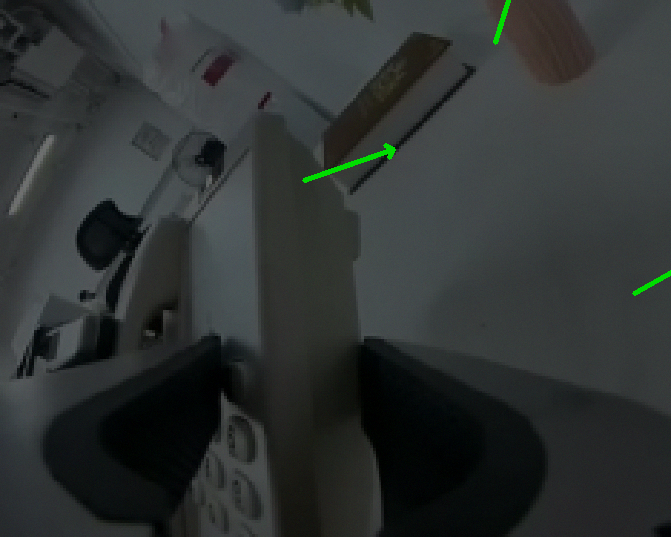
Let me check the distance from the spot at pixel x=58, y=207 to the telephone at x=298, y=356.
584.9 centimetres
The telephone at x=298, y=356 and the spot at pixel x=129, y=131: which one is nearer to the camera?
The telephone at x=298, y=356
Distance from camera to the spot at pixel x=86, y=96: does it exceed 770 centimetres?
No
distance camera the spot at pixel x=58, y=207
376.4 centimetres
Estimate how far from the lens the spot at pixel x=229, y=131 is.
102.5 centimetres
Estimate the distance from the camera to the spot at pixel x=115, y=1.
87.4 centimetres
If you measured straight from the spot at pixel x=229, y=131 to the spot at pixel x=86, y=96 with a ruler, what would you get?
441.9 centimetres
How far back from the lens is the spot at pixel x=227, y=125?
99.8 centimetres
